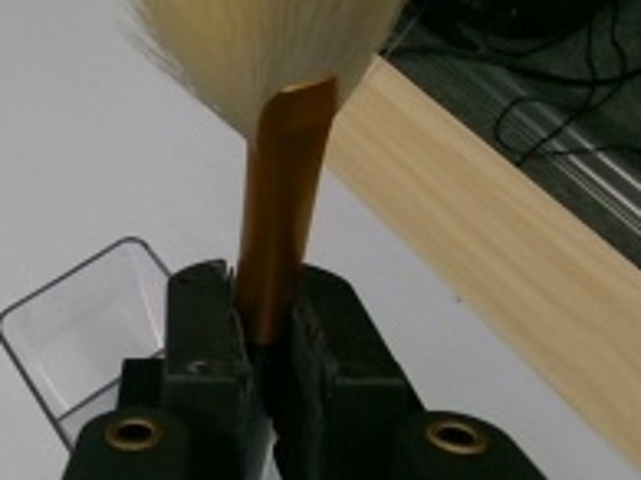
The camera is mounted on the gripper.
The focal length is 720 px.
1. Depth-wise, point column 116, row 87 or point column 517, row 27: which comes first?
point column 116, row 87
2. Order point column 609, row 106 and point column 573, row 386 by distance to the camera: which is closest?
point column 573, row 386
3. Camera-to-point column 346, row 4 range (centimetres)?
7.7
4. Find the depth of point column 340, row 419. (in centimetres)
7.7
5. Work out how far point column 573, row 386 is from point column 517, row 27. (in centimetres)
125.7
